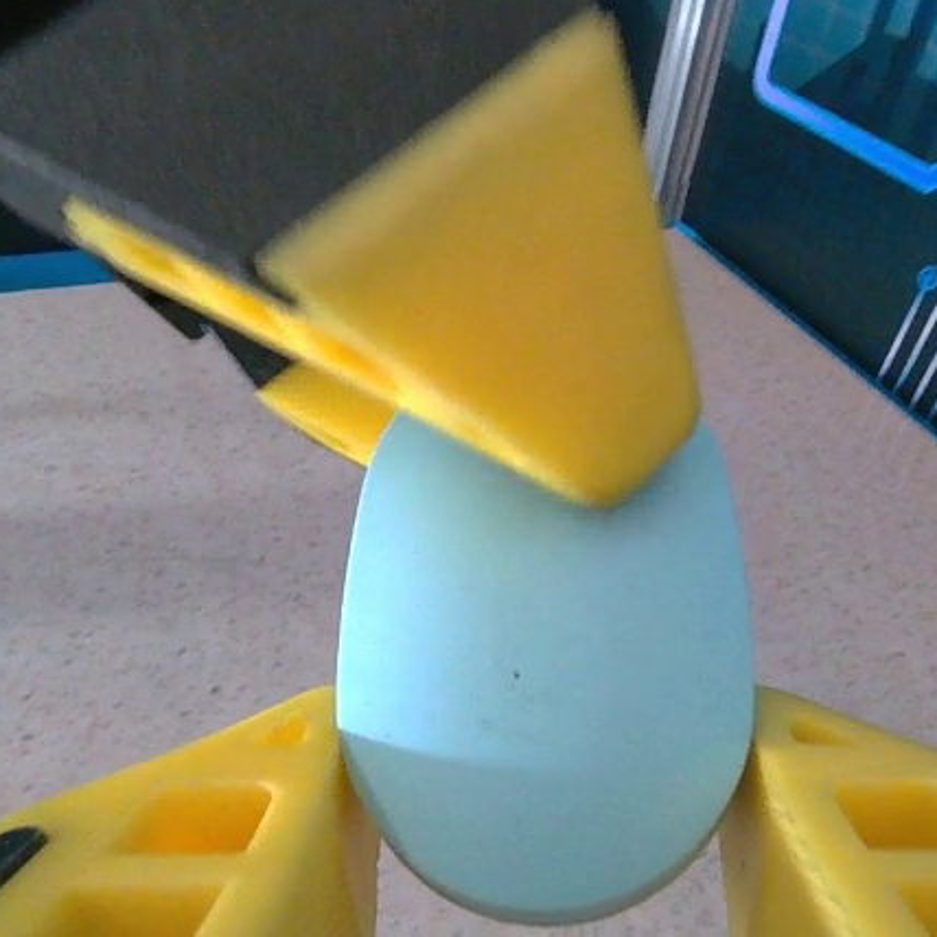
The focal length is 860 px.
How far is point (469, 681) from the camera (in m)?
0.08
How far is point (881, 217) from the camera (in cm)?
67.4
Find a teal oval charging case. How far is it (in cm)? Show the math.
Position in the image: (546, 675)
Edges: (337, 667), (753, 676)
Span in pixels = √((753 - 337)² + (676 - 667)²) = 416 px
Physical span ≈ 3.9 cm
Depth = focal length × physical span / span in pixels = 860 × 3.9 / 416 = 8.1 cm
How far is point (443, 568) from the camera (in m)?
0.08
